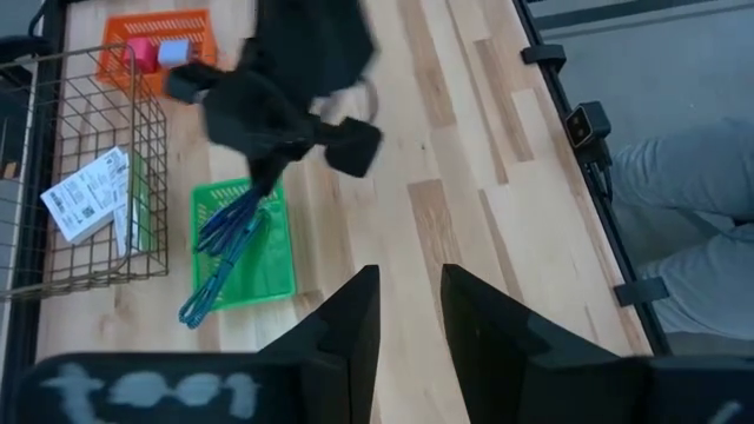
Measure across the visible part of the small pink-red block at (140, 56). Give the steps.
Actual size: about 4.9 cm
Endpoints: (140, 38), (140, 70)
Apparent size = 70 - 38 = 32 px
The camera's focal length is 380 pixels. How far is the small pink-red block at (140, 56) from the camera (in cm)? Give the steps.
Distance from the camera = focal length * actual size / apparent size = 380 * 4.9 / 32 = 58.2 cm
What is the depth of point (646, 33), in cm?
160.9
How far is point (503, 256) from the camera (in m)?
0.479
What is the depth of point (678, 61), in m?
1.562
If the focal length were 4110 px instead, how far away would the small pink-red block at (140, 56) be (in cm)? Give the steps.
Distance from the camera = focal length * actual size / apparent size = 4110 * 4.9 / 32 = 629.3 cm
